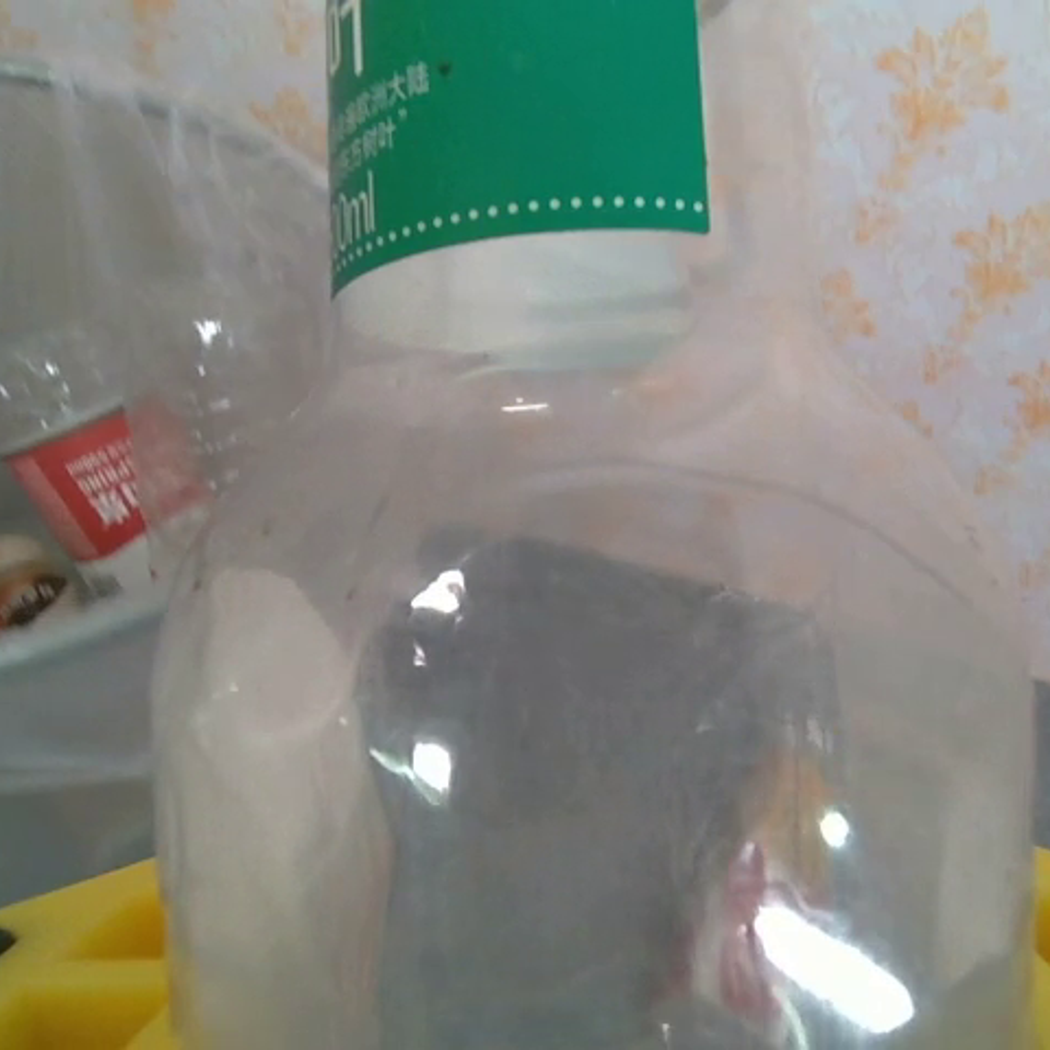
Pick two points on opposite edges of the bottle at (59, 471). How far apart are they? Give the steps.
Real span ≈ 10.0 cm
Opposite edges: (32, 336), (80, 571)
Apparent span = sqrt((80 - 32)^2 + (571 - 336)^2) = 240 px
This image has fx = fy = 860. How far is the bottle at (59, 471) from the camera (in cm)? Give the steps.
Depth = focal length * real span / apparent span = 860 * 10.0 / 240 = 35.8 cm
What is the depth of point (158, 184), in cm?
32.4
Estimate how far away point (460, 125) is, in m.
0.06
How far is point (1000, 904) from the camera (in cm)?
7.0
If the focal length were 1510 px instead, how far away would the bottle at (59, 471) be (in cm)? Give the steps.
Depth = focal length * real span / apparent span = 1510 * 10.0 / 240 = 62.9 cm
